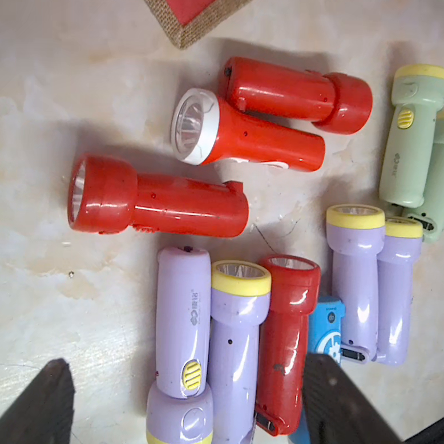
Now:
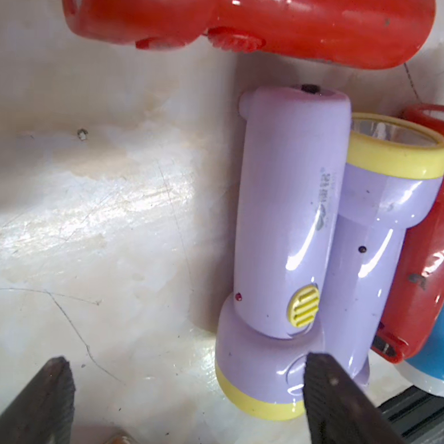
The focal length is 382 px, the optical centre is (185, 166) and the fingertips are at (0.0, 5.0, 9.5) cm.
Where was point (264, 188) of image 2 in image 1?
[165, 302]
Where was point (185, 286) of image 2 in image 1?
[127, 372]
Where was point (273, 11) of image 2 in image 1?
[158, 215]
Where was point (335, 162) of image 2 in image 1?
[202, 287]
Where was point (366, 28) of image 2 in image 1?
[208, 220]
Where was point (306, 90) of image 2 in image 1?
[185, 250]
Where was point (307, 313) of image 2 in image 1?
[194, 379]
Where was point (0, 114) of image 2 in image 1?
[32, 265]
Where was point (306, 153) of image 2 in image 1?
[183, 282]
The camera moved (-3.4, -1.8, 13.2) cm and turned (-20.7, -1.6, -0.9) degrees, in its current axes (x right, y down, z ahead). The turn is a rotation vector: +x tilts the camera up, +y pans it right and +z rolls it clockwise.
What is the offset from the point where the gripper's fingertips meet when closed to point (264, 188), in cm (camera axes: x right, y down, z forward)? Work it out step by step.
Match in image 1: (165, 302)
Lens distortion: small
With the camera's turn undone = (165, 302) rotated by (20.7, 1.6, 0.9) degrees = (176, 158)
Disparity in x = 176 - 264 = -88 px
Pixels from centre = 176 - 185 = -9 px
Depth = (focal length * move right - pixels from centre * move ahead) / disparity = (382 * (-3.4) - (-9) * 13.2) / (-88) = (-1298.8 - (-118.8)) / (-88) = -1180 / (-88) = 13.4 cm
Right of the camera = (x - centre x) * depth / focal length = (264 - 185) * 13.4 / 382 = 2.8 cm
Down from the camera = (y - centre y) * depth / focal length = (188 - 166) * 13.4 / 382 = 0.8 cm
From the fingertips = (right, down, depth) - fingertips = (2.8, 0.8, 13.4) - (0.0, 5.0, 9.5) = (2.8, -4.2, 3.9) cm
Between the fingers? no
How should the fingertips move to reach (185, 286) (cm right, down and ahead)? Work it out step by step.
Match in image 1: (127, 372)
Lens distortion: small, but non-square pixels can throw off triangulation
Estimated depth ≈ 17.0 cm
Right of the camera ≈ 0.0 cm
Down from the camera ≈ 5.0 cm
From the fingertips = (right, down, depth) - fingertips = (0.0, 5.0, 17.0) - (0.0, 5.0, 9.5) = (0.0, 0.0, 7.5) cm
Between the fingers? no
